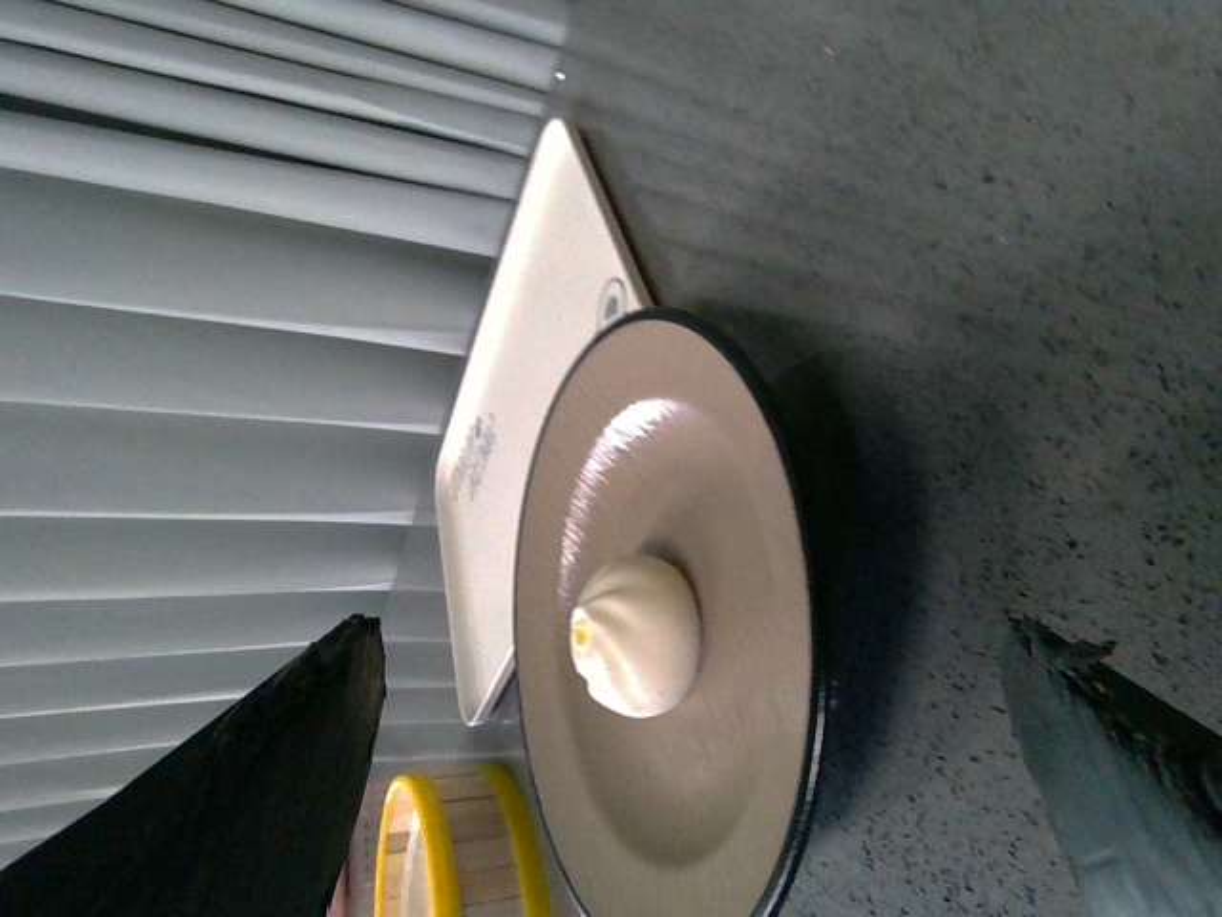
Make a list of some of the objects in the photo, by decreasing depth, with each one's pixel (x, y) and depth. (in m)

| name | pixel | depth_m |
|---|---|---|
| white rectangular tray | [566, 270] | 0.475 |
| yellow wooden basket | [451, 843] | 0.437 |
| beige plate | [659, 440] | 0.296 |

